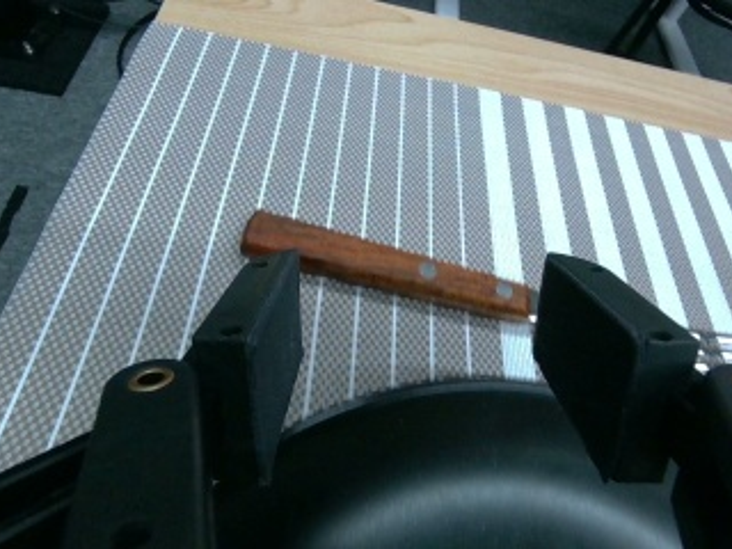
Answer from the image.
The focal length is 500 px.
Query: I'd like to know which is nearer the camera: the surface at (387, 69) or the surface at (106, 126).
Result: the surface at (106, 126)
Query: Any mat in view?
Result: yes
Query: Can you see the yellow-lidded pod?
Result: no
